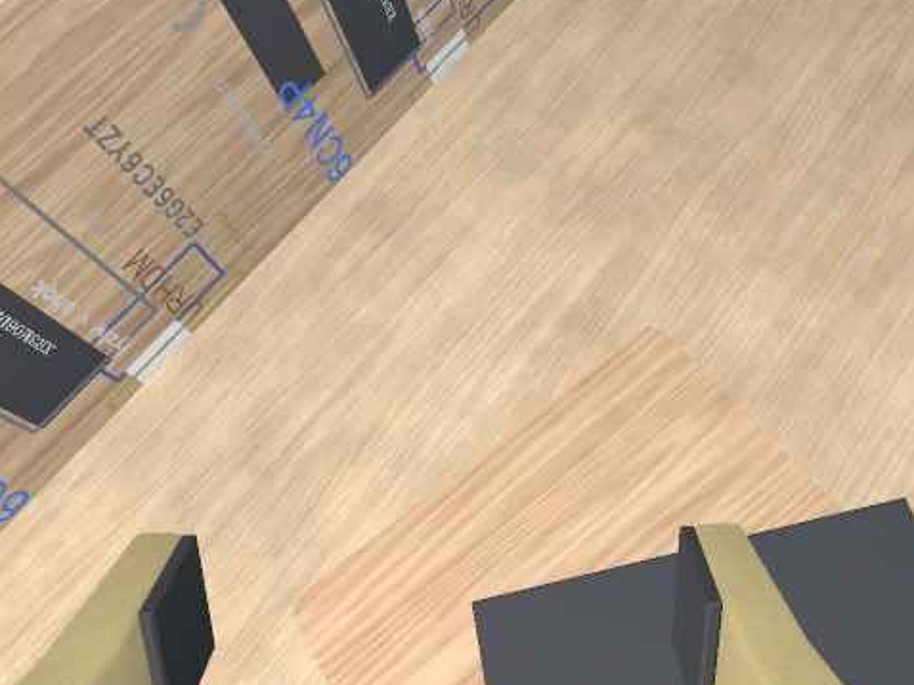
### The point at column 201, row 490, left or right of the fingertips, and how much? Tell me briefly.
0.176 m to the left to line up with the point at column 201, row 490.

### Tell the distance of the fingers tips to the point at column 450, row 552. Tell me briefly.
Around 0.341 m to the point at column 450, row 552.

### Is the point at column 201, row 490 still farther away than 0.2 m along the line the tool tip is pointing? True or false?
True.

